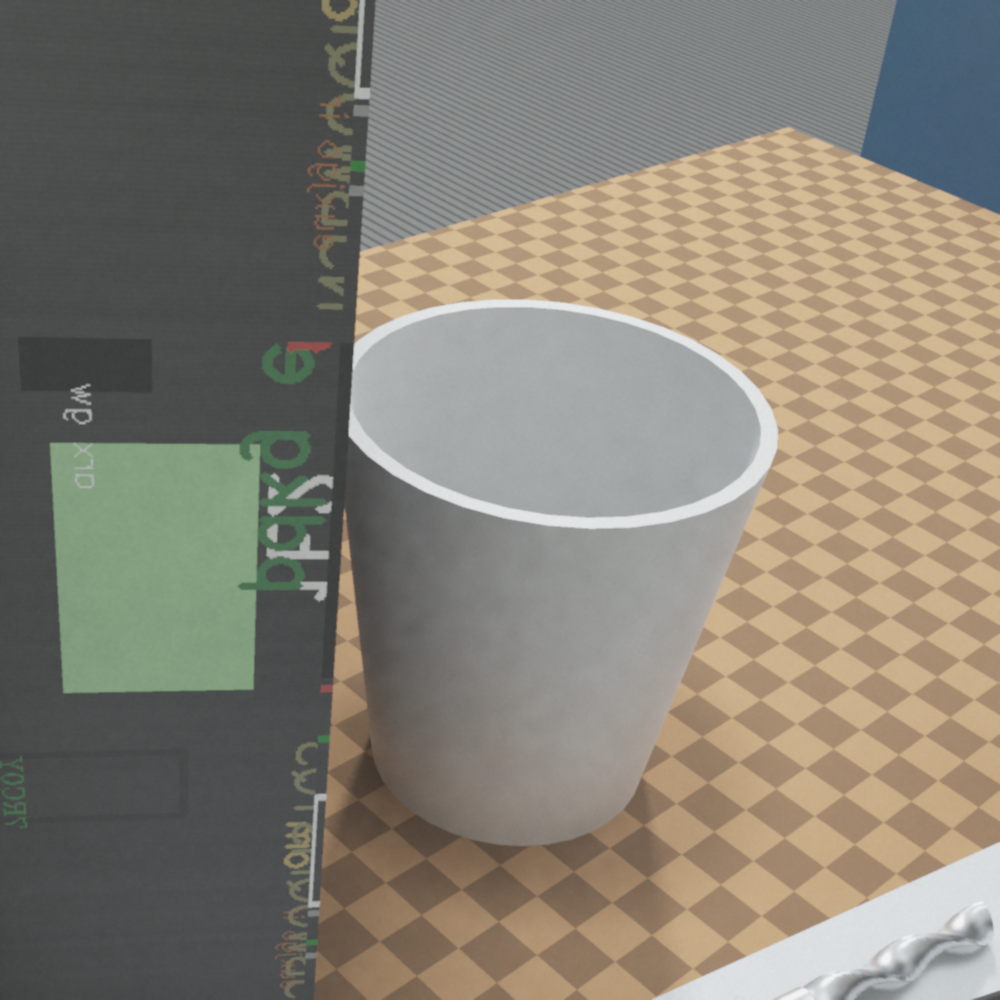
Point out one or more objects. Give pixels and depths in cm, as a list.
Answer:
- cup [529,608]: 27.9 cm

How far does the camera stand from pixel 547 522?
0.266 metres

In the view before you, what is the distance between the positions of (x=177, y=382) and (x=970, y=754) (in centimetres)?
23.7

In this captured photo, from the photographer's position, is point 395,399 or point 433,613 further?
point 395,399

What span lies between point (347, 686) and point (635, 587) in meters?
0.099

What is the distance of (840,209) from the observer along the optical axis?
2.016ft

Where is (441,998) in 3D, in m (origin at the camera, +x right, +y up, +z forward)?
(-0.010, -0.088, 0.289)

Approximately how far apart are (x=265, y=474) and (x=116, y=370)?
2.1cm

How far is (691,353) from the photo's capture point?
0.323 meters

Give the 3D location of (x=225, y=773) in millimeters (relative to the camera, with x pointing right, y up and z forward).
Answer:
(-35, -35, 212)

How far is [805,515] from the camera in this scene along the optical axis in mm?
434

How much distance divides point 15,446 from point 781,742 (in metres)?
0.217

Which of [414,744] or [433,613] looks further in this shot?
[414,744]

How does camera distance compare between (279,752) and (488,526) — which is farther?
(488,526)

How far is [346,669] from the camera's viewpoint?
0.362m

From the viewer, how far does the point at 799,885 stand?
0.321m

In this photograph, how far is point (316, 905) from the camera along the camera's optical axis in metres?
0.228

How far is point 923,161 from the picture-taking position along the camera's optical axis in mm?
735
